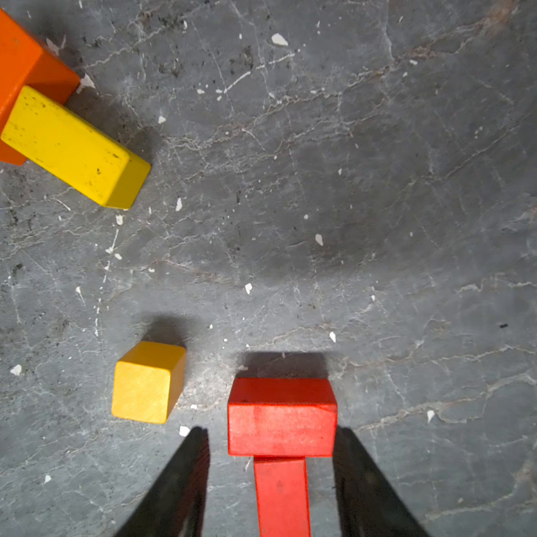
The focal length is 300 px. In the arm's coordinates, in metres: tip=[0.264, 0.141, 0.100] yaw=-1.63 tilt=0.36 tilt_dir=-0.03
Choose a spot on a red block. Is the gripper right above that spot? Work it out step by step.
Red block: pixel (283, 412)
Spot straight below the gripper: (282, 340)
Error right in the picture ≈ 0.001 m
Error up in the picture ≈ -0.028 m
Picture right, in the arm's axes = (cos(yaw), sin(yaw)) = (cos(-1.63), sin(-1.63)) = (-0.059, -0.998)
Picture up, in the arm's axes = (-sin(yaw), cos(yaw)) = (0.998, -0.059)
Move = error right × picture right + error up × picture up = 0.001 × (-0.059, -0.998) + (-0.028) × (0.998, -0.059) = (-0.028, 0.001) m
Target = tip + move = (0.264, 0.141) + (-0.028, 0.001) = (0.236, 0.142) m
Distance to move = √((-0.028)² + 0.001²) = 0.028 m
Lined up (within 0.02 m)? 0.028 ≥ 0.02, so no
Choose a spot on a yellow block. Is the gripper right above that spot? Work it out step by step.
Yellow block: pixel (47, 133)
Spot straight below the gripper: (282, 340)
Error right in the picture ≈ -0.113 m
Error up in the picture ≈ 0.105 m
Picture right, in the arm's axes = (cos(yaw), sin(yaw)) = (cos(-1.63), sin(-1.63)) = (-0.059, -0.998)
Picture up, in the arm's axes = (-sin(yaw), cos(yaw)) = (0.998, -0.059)
Move = error right × picture right + error up × picture up = -0.113 × (-0.059, -0.998) + 0.105 × (0.998, -0.059) = (0.111, 0.107) m
Target = tip + move = (0.264, 0.141) + (0.111, 0.107) = (0.375, 0.248) m
Distance to move = √(0.111² + 0.107²) = 0.154 m
Lined up (within 0.02 m)? 0.154 ≥ 0.02, so no
